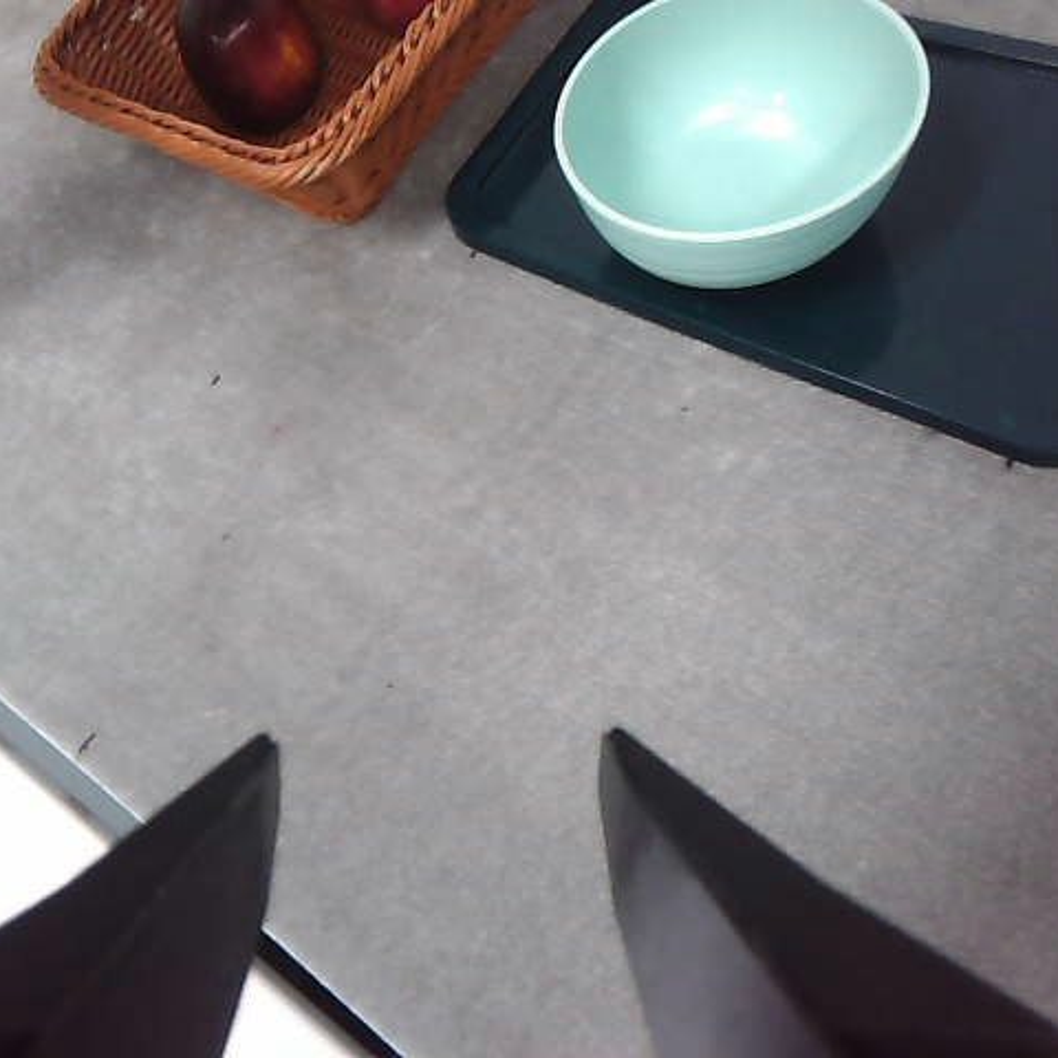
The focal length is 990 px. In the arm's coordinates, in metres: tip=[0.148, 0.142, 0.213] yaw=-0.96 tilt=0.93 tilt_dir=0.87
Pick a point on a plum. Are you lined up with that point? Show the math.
Plum: pixel (247, 56)
Spot straight below the gripper: (658, 952)
Error right in the picture ≈ -0.131 m
Error up in the picture ≈ 0.362 m
Picture right, in the arm's axes = (cos(yaw), sin(yaw)) = (cos(-0.96), sin(-0.96)) = (0.574, -0.819)
Picture up, in the arm's axes = (-sin(yaw), cos(yaw)) = (0.819, 0.574)
Move = error right * picture right + error up * picture up = -0.131 * (0.574, -0.819) + 0.362 * (0.819, 0.574) = (0.221, 0.315) m
Goal = tip + move = (0.148, 0.142) + (0.221, 0.315) = (0.369, 0.457) m
Distance to move = sqrt(0.221^2 + 0.315^2) = 0.385 m
Lined up (within 0.02 m)? 0.385 >= 0.02, so no
